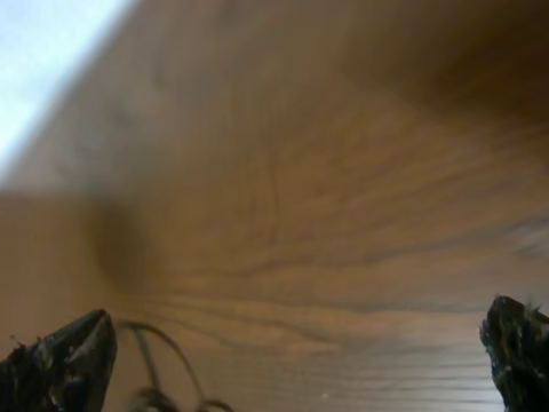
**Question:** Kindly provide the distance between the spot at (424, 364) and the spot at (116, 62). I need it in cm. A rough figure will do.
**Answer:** around 41 cm

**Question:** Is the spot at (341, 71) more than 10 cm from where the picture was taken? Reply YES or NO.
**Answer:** YES

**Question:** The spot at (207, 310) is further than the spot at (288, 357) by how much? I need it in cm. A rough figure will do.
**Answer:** around 6 cm

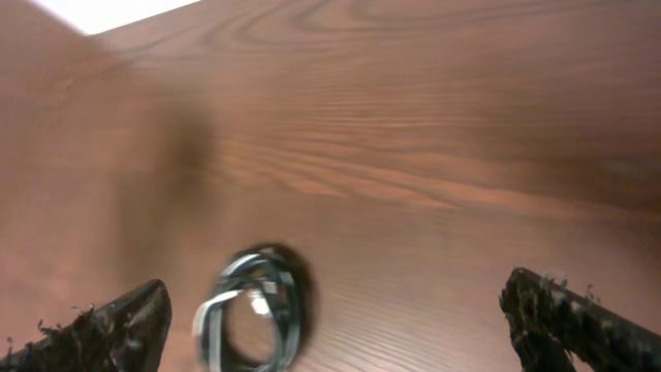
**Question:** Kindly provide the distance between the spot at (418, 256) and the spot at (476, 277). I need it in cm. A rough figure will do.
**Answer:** around 5 cm

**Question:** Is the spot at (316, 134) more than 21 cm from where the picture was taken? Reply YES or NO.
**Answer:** YES

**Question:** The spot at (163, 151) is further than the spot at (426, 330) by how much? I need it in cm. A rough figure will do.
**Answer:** around 24 cm

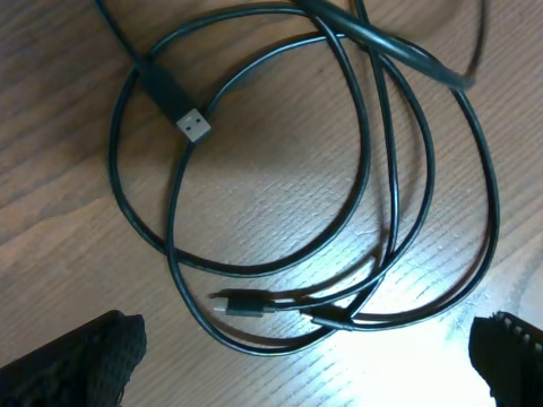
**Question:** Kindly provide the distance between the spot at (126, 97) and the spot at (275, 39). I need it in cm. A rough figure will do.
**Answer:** around 8 cm

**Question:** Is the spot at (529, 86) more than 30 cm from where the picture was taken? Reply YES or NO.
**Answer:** NO

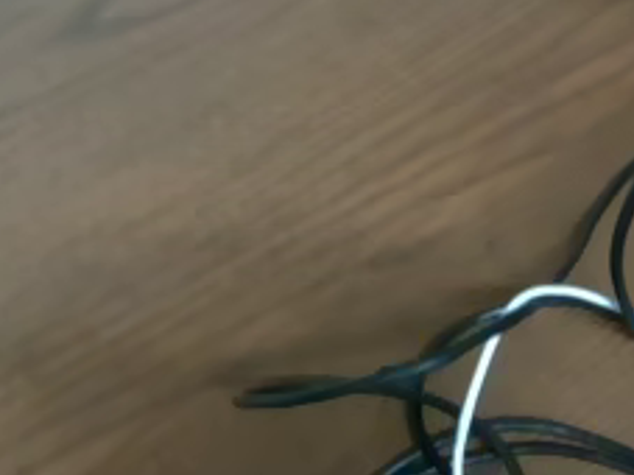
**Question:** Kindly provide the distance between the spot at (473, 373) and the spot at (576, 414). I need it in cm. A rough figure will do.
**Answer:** around 4 cm

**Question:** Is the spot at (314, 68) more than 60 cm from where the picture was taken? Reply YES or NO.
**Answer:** NO

